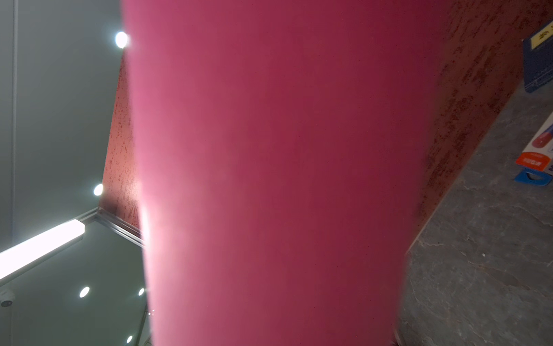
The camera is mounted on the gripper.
Depth of point 430,274 from the viewer?
a: 1081 mm
b: 496 mm
c: 227 mm
b

What is the distance between the camera and point 470,90?
a: 558 mm
b: 1021 mm
c: 305 mm
a

What's the distance to point 509,226 from the camera position?
a: 386 mm
b: 238 mm
c: 1017 mm
d: 627 mm
a

Which is nearer to us in this shot, point 492,17 or point 126,168?
a: point 492,17
b: point 126,168
a

Could you figure out which of point 510,244 and point 449,161 is farther away?
a: point 449,161
b: point 510,244
a

How far off is point 126,168 from point 430,274?
a: 883 mm
b: 1883 mm
a

